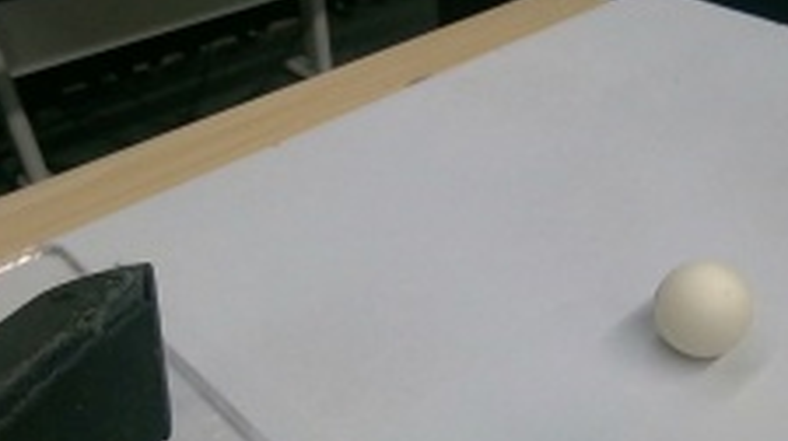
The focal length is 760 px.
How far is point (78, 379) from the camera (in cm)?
7.1
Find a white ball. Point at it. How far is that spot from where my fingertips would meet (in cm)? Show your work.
Where the fingertips would meet: at (534, 292), depth ≈ 11.4 cm
White ball: at (702, 299), depth ≈ 30.8 cm
Ahead = object depth − fingertip depth = 30.8 − 11.4 = 19.4 cm
Right of the fingertips ≈ 8.5 cm
Down from the fingertips ≈ 1.6 cm
Total distance = √(ahead² + right² + down²) = √(19.4² + 8.5² + 1.6²) = 21.2 cm
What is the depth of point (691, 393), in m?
0.316
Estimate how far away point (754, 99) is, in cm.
52.5
